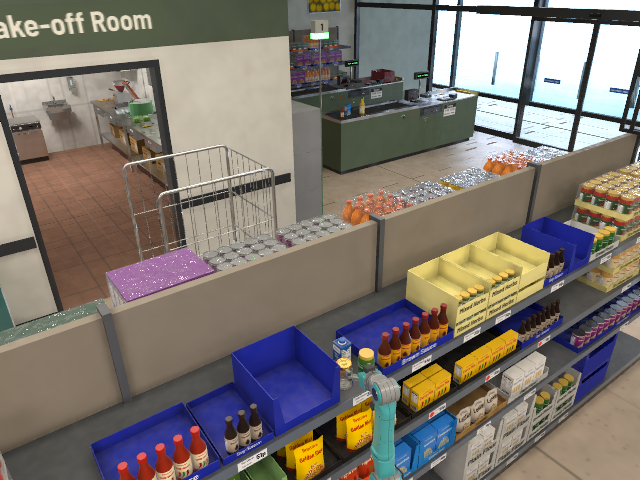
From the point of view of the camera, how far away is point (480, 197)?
2804 mm

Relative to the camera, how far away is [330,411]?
6.080 ft

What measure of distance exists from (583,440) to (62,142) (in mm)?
9524

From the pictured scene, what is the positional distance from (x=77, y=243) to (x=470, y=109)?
22.945 feet

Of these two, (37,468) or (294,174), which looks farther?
(294,174)

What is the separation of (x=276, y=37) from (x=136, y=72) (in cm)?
486.2

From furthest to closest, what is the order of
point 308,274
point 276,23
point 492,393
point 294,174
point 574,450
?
point 294,174 > point 276,23 > point 574,450 > point 492,393 > point 308,274

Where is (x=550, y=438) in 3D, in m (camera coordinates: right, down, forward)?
(1.564, 1.347, 3.458)

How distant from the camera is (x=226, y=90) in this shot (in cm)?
490.2

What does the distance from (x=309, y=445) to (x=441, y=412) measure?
89.7cm

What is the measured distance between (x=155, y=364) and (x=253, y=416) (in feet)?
1.613

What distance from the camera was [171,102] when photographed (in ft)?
15.195

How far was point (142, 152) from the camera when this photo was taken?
8.404m

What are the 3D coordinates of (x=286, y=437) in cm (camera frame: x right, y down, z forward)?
(-11.5, 68.1, 175.7)

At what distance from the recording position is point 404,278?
2661 millimetres

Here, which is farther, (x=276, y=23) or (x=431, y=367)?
(x=276, y=23)

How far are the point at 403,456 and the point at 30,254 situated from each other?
11.913 ft

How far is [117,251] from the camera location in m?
5.958

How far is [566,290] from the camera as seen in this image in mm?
3172

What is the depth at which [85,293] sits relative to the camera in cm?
516.1

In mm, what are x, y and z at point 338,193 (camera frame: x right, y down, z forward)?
(271, -681, 7466)

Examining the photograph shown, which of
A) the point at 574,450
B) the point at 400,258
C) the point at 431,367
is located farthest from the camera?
the point at 574,450

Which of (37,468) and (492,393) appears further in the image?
(492,393)
